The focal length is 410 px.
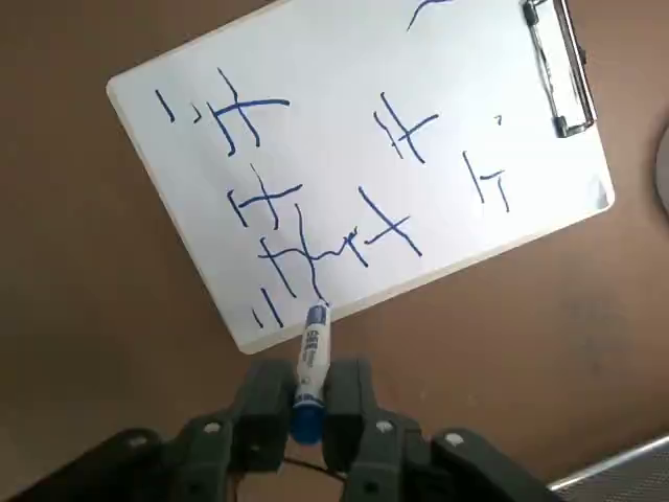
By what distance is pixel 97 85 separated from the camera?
0.909 ft

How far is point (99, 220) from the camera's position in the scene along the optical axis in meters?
0.297

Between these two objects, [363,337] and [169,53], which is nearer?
[169,53]

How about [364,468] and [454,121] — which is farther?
[454,121]

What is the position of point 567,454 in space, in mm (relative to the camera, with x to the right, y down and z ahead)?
(202, 175, 352)

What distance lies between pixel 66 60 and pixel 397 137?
9.19 inches

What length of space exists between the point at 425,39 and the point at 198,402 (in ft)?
1.070

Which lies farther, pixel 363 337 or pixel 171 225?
pixel 363 337

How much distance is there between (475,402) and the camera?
0.339 meters

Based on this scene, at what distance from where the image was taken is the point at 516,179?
0.974ft

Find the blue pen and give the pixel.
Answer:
(312, 355)

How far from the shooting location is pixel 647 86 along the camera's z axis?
0.286 meters

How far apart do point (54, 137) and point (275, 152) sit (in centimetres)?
15.6

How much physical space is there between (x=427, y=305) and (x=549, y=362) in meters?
0.116

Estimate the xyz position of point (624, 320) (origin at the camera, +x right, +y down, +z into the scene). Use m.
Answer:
(0.233, 0.053, 0.326)

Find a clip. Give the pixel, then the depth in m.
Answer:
[556,65], 0.278 m

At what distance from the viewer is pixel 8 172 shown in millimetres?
288

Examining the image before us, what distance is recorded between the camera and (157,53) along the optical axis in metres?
0.274

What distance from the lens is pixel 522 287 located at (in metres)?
0.317
